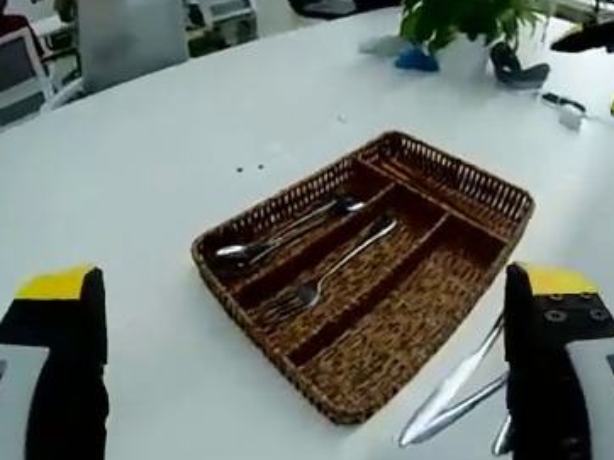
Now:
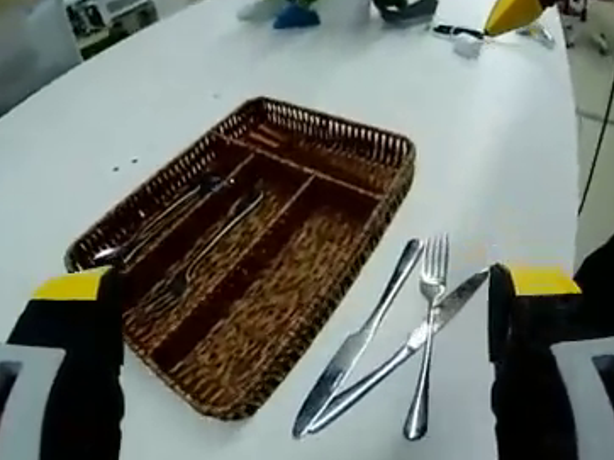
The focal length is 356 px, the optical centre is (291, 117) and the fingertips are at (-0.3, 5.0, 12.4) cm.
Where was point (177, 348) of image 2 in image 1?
[306, 352]
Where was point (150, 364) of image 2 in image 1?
[283, 363]
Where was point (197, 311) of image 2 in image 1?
[335, 320]
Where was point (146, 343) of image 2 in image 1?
[282, 343]
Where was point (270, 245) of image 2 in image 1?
[402, 269]
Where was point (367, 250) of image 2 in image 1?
[484, 286]
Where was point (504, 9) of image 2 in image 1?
out of view
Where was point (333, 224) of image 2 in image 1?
[457, 260]
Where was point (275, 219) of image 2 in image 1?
[414, 247]
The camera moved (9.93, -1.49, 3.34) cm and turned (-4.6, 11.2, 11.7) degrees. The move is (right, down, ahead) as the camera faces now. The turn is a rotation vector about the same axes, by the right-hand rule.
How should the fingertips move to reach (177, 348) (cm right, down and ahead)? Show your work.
Match in image 1: (306, 352)
Lens distortion: too large to triangulate
Estimated depth: about 25.3 cm
Right of the camera: about -10.0 cm
Down from the camera: about 20.3 cm
Offset = (right, down, depth) - fingertips = (-10.0, 20.3, 25.3) - (-0.3, 5.0, 12.4) = (-9.7, 15.3, 12.9) cm
Is that point where the fingertips would close? no
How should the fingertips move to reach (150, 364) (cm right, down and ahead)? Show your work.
Match in image 1: (283, 363)
Lens distortion: too large to triangulate
Estimated depth: about 21.4 cm
Right of the camera: about -11.1 cm
Down from the camera: about 19.4 cm
Offset = (right, down, depth) - fingertips = (-11.1, 19.4, 21.4) - (-0.3, 5.0, 12.4) = (-10.8, 14.4, 9.0) cm
Is that point where the fingertips would close? no
